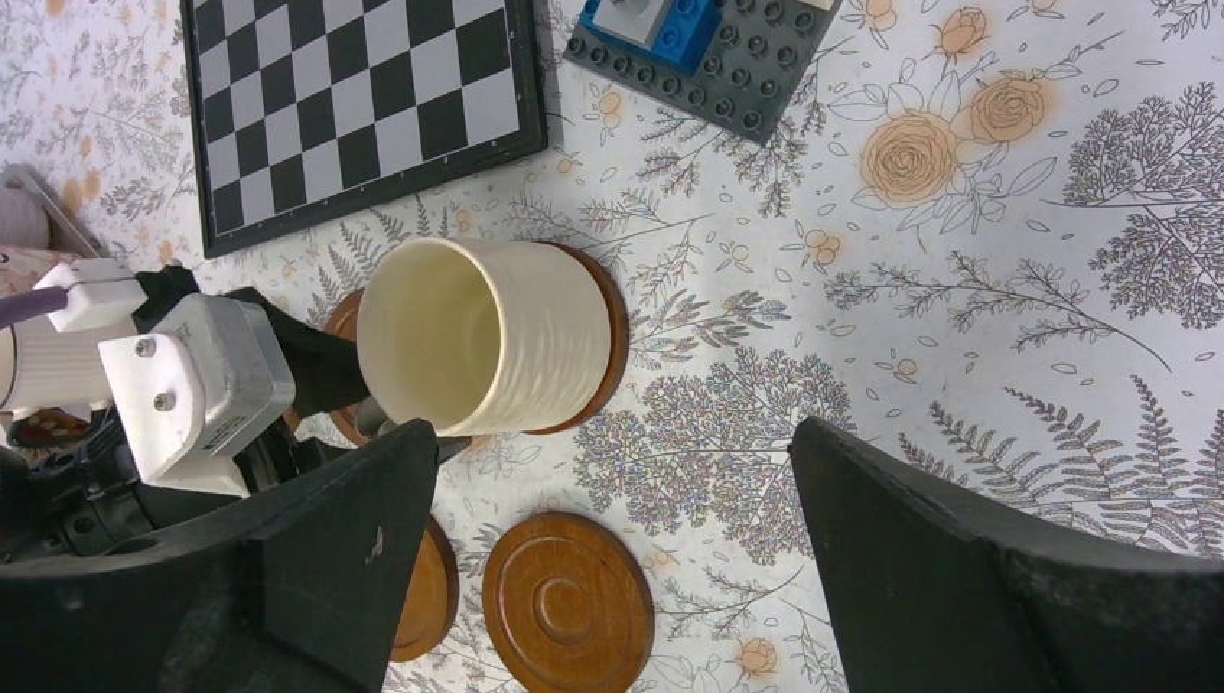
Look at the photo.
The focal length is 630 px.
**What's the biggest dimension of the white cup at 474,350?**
about 12.5 cm

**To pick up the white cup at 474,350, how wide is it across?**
about 8.6 cm

